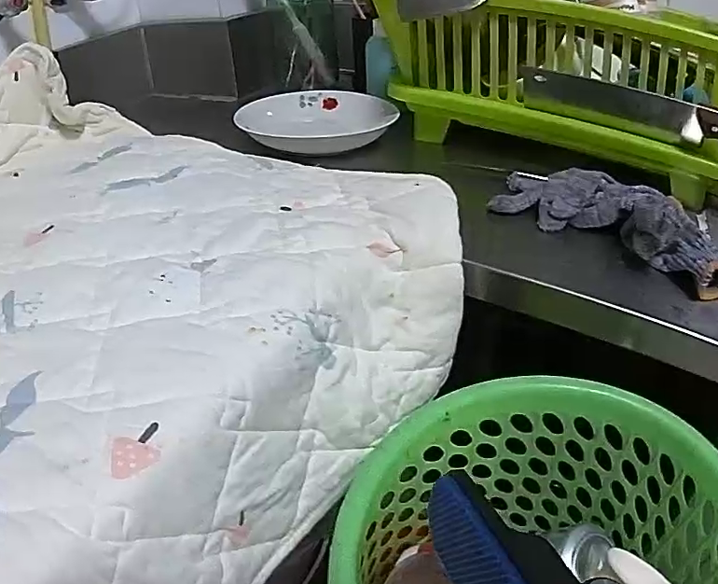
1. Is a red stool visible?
Nope
